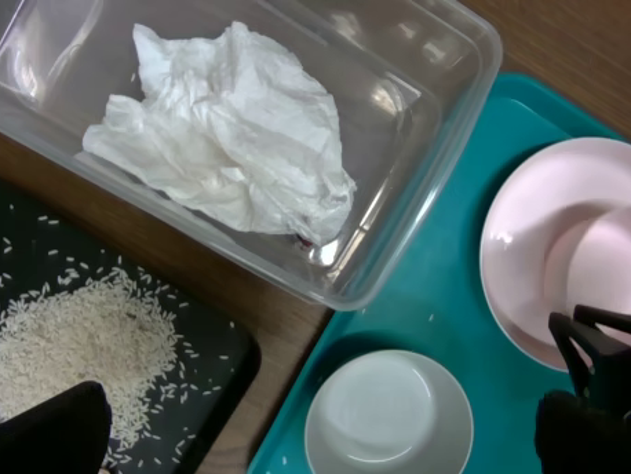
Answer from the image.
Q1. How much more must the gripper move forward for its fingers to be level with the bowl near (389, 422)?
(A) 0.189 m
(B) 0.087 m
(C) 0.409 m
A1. (A)

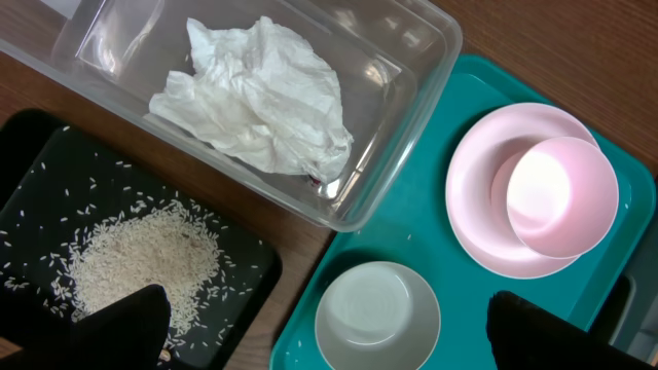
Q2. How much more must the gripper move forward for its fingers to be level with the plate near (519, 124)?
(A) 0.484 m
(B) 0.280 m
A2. (B)

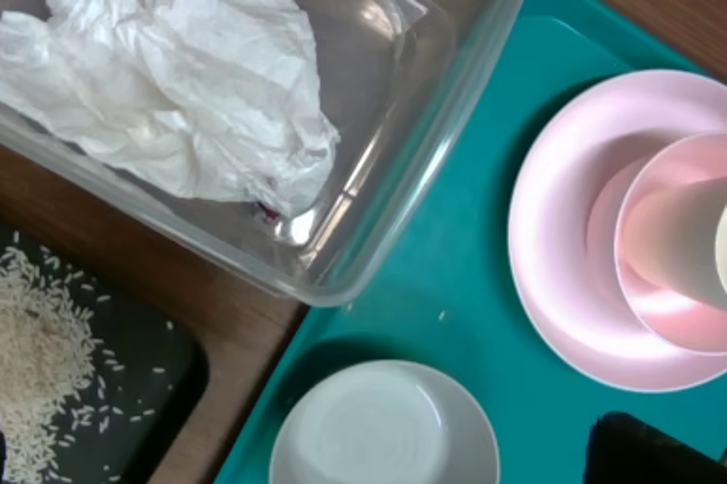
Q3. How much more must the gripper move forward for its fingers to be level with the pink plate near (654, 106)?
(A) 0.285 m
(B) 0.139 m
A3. (A)

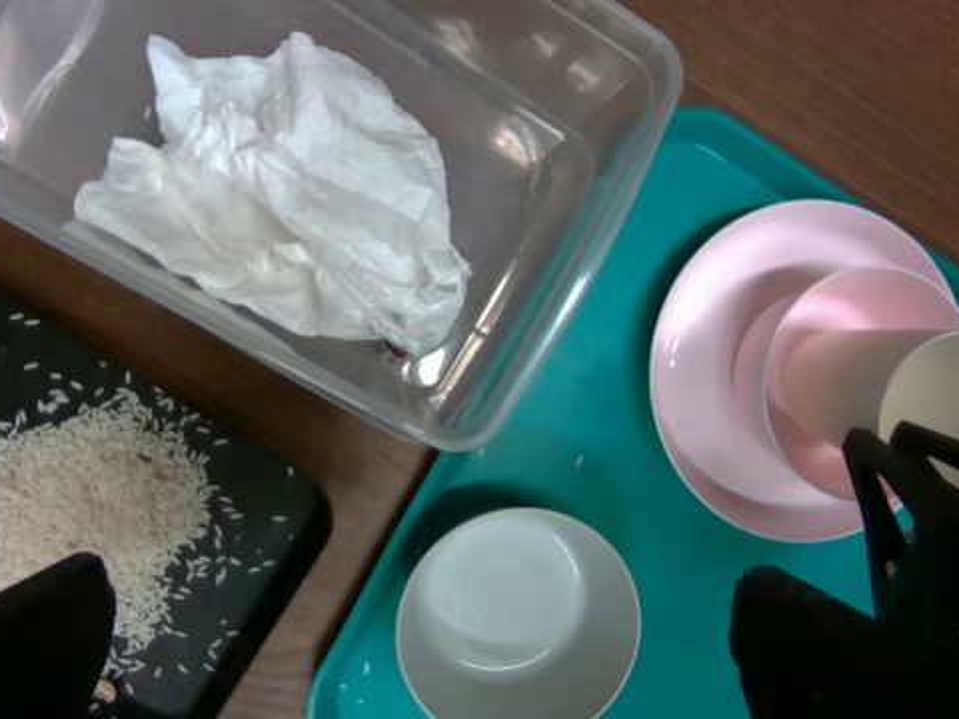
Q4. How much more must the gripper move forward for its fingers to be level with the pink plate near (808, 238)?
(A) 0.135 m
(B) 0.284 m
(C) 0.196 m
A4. (B)

